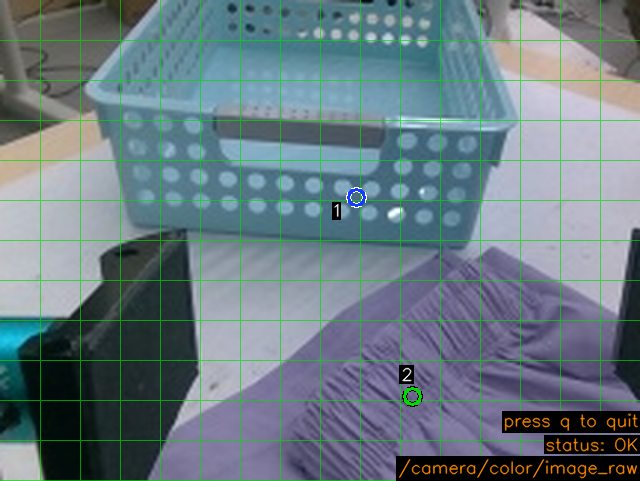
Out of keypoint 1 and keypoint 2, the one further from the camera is keypoint 1.
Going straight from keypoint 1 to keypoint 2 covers 13.4 cm.
